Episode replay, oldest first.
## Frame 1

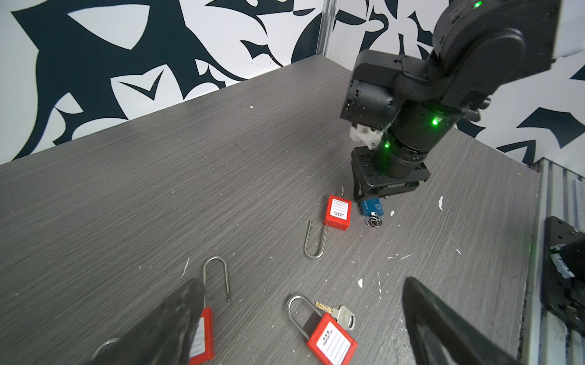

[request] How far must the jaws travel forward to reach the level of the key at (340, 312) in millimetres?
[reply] Approximately 101 millimeters.
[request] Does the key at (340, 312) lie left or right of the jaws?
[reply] Right, as far as I can tell.
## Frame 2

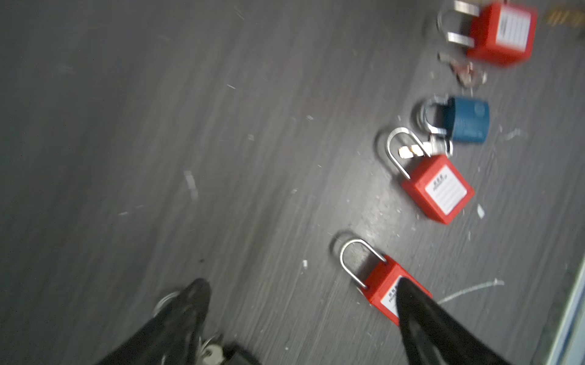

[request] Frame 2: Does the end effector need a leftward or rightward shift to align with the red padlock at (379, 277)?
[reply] Right, I think.
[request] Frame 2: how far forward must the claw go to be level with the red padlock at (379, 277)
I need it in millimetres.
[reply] Approx. 58 millimeters.
